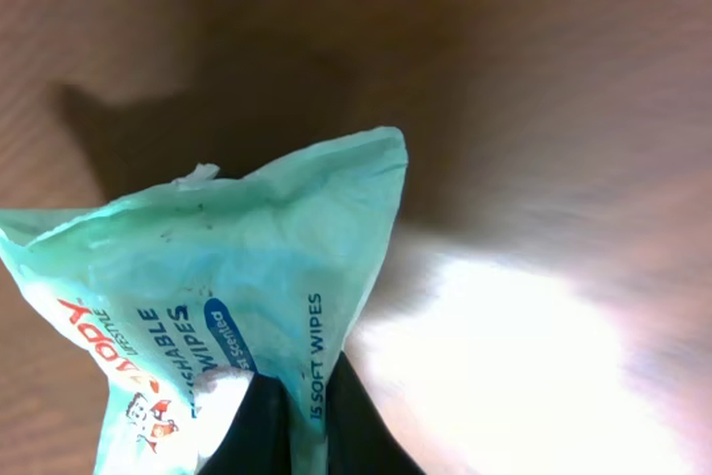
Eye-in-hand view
aligned with the pale green packet at <210, 275> within 2cm?
a: No
b: Yes
a
